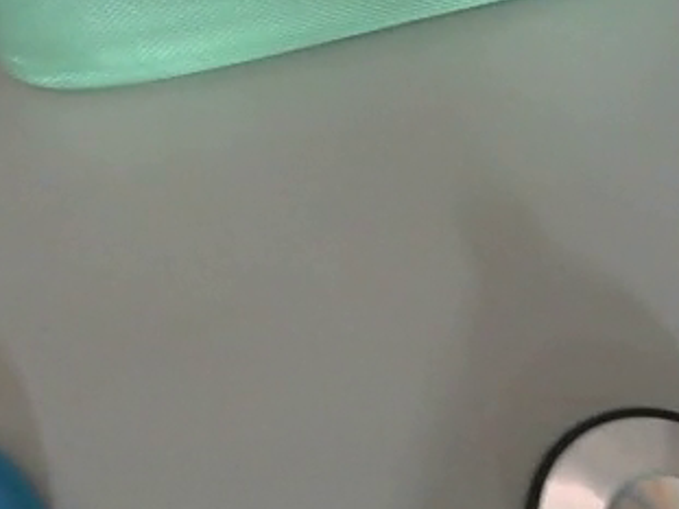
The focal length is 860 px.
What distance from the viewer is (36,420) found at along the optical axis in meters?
0.19

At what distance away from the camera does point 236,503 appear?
174 millimetres

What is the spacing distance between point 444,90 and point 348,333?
7.6cm

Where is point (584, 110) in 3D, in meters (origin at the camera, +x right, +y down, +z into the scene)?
(0.063, -0.037, 0.219)

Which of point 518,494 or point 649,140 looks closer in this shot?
point 518,494

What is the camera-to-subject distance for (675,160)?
20.7 cm

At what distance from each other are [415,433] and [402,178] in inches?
2.63

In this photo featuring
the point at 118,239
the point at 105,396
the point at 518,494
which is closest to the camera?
the point at 518,494

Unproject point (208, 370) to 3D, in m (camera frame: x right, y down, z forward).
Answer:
(-0.029, 0.025, 0.191)

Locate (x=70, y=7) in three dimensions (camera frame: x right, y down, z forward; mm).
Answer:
(-70, -65, 220)

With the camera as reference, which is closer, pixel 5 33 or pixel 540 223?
pixel 540 223

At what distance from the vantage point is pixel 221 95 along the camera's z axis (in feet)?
0.78

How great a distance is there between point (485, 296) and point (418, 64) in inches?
2.98

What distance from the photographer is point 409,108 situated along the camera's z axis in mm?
227

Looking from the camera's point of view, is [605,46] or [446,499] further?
[605,46]

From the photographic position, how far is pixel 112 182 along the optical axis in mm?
226

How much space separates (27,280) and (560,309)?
0.13 metres

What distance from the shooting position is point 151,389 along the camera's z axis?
19.0cm

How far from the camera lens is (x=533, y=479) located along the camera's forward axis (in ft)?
0.54

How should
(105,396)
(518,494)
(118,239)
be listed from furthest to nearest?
1. (118,239)
2. (105,396)
3. (518,494)

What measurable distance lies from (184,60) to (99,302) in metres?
0.07

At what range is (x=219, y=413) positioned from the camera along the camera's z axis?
18.5cm

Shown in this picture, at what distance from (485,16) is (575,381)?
0.373ft
